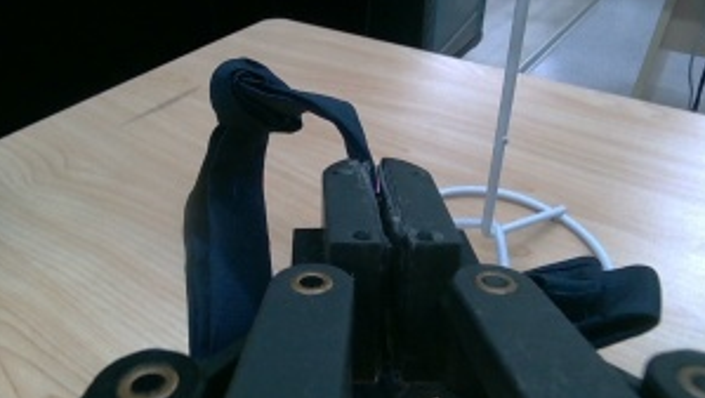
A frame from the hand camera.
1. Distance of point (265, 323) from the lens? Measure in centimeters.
Approximately 6.3 centimeters.
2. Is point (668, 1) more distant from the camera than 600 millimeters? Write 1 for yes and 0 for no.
1
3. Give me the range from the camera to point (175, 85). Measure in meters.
Approximately 0.500 meters.
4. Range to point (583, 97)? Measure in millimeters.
Approximately 470 millimeters.
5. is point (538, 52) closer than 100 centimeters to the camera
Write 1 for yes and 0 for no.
0
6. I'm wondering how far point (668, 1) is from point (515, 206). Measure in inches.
Approximately 48.6 inches.
